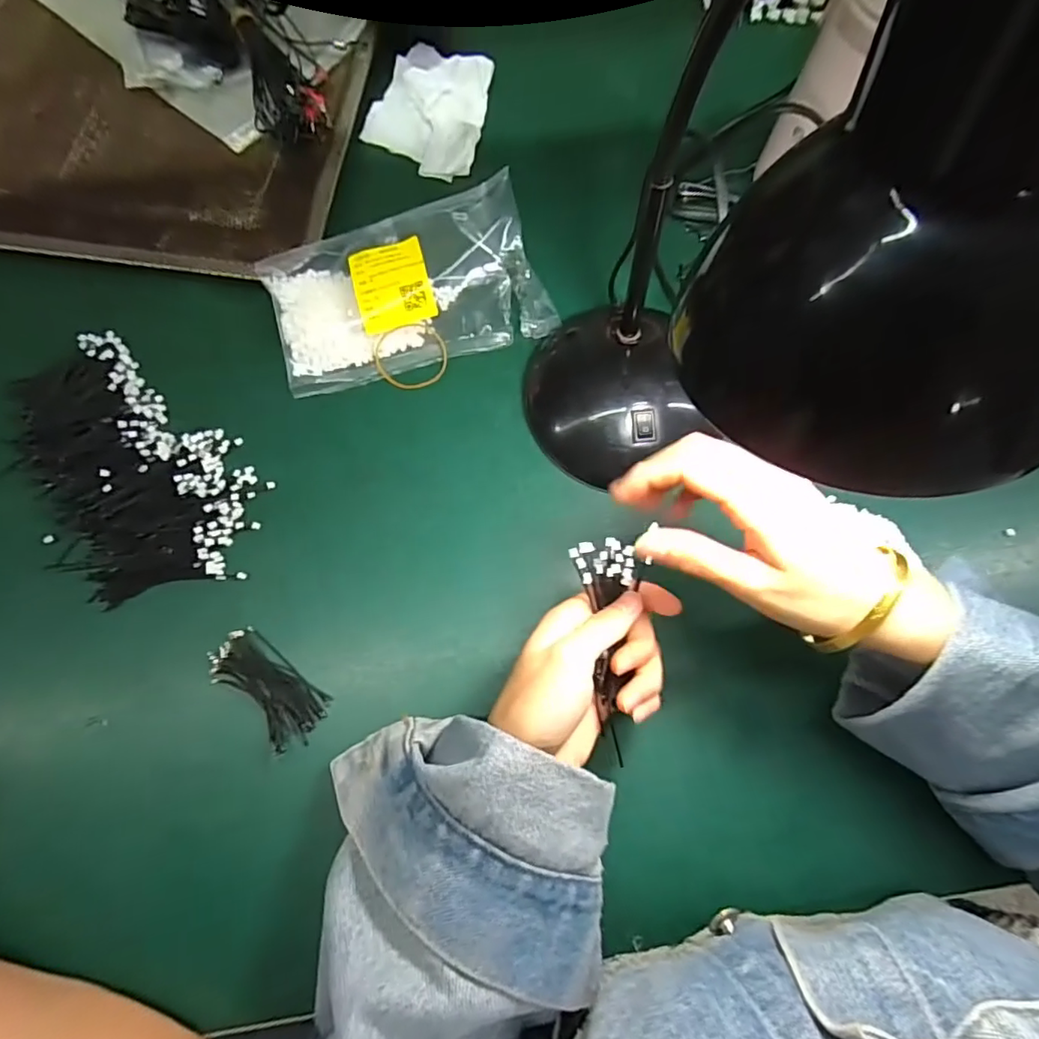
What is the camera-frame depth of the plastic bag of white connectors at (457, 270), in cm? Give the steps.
Opposite edges: (279, 337), (525, 251)
Actual span across the line of sight: about 18.0 cm
Apparent span = sqrt((525 - 279)^2 + (337 - 251)^2) = 261 px
Focal length: about 560 px
Distance from the camera = focal length * actual span / apparent span = 560 * 18.0 / 261 = 38.6 cm
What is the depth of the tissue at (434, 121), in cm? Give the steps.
Opposite edges: (462, 55), (424, 177)
Actual span across the line of sight: about 10.3 cm
Apparent span = sqrt((462 - 424)^2 + (177 - 55)^2) = 128 px
Distance from the camera = focal length * actual span / apparent span = 560 * 10.3 / 128 = 45.1 cm
